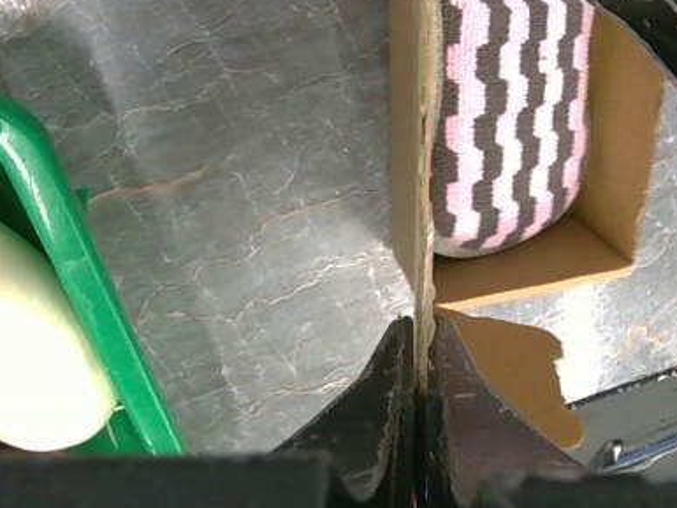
- how far do I still have to push forward to be even with the green crate @ <4, 143>
1) 5 centimeters
2) 18 centimeters
3) 9 centimeters
4) 34 centimeters
- 1) 5 centimeters
- Would you say the green crate @ <4, 143> is left or right of the gripper?
1) right
2) left
- 2) left
